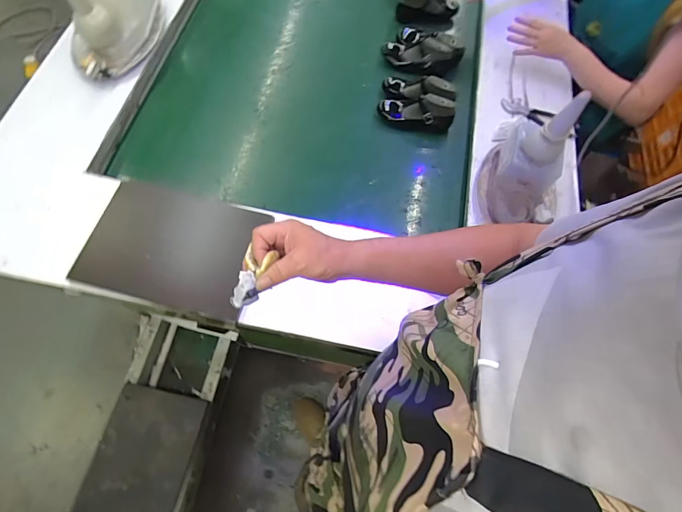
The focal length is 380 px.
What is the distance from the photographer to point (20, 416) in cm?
131.4

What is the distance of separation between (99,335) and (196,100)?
36.61 inches

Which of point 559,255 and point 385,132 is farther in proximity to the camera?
point 385,132

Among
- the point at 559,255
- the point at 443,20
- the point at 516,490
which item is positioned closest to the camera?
the point at 516,490

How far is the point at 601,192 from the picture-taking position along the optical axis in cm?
173.9

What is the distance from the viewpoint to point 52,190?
32.10 inches

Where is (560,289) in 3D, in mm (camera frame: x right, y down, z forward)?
(141, 22, 243)

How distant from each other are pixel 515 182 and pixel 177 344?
3.477 ft

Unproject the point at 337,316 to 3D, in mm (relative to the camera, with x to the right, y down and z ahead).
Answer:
(-8, 118, 730)

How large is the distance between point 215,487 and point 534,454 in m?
1.359

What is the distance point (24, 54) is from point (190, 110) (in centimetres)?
144.1

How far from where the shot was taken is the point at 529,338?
0.230 metres

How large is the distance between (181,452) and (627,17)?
1.605m

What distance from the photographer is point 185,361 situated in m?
1.182

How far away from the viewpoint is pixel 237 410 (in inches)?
52.52

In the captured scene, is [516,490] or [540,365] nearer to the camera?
[516,490]

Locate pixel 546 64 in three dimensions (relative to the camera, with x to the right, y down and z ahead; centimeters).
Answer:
(53.6, -50.0, 98.7)

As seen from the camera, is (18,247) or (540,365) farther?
(18,247)

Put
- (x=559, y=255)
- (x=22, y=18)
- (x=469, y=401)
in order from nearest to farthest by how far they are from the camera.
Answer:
(x=469, y=401), (x=559, y=255), (x=22, y=18)

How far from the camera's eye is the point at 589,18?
101.7 cm

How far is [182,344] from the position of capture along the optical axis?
119.5 cm

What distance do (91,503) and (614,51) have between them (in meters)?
1.760

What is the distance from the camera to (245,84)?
1.289 meters
